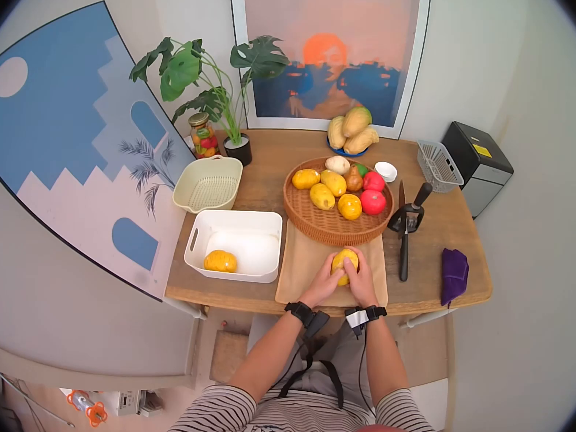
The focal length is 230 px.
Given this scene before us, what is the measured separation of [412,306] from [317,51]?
2.966 ft

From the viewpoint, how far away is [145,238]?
20.25 inches

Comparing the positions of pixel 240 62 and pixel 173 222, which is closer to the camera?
pixel 240 62

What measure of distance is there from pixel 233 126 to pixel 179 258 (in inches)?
18.62

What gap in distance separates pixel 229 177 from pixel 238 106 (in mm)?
425

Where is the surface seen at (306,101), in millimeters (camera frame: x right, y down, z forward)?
(75, -479, 857)

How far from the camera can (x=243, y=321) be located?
3.986 feet

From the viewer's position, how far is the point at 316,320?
0.47 m

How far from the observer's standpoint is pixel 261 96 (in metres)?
0.85

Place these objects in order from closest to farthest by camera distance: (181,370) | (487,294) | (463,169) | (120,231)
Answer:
1. (120,231)
2. (487,294)
3. (463,169)
4. (181,370)

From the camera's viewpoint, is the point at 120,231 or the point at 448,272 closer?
the point at 120,231

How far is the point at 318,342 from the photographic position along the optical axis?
1.05m

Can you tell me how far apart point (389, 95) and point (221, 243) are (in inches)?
33.83

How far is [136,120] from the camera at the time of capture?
50.7 centimetres

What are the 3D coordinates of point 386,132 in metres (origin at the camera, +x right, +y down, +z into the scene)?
(0.459, -0.392, 0.927)

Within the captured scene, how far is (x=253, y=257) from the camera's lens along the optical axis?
0.59 metres

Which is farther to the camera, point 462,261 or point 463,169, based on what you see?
point 463,169

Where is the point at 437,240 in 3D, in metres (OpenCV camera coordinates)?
(0.503, 0.081, 0.636)

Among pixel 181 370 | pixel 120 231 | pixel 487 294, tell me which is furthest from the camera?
pixel 181 370

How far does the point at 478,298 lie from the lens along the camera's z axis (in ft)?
1.64

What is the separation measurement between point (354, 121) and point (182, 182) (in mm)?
658

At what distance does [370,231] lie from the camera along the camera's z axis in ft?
1.98

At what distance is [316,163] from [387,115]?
0.43m
